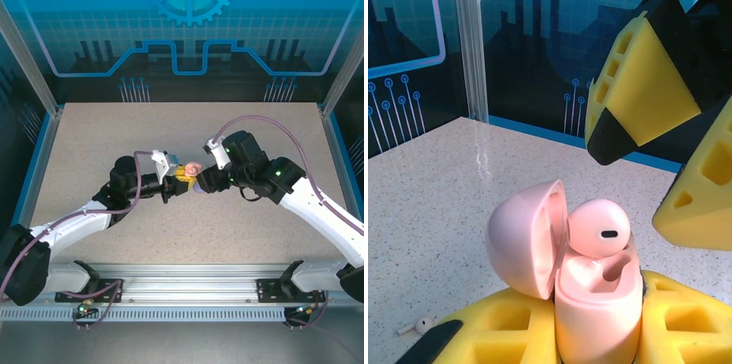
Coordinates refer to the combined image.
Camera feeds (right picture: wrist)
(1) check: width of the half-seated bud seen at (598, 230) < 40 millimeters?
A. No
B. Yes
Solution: B.
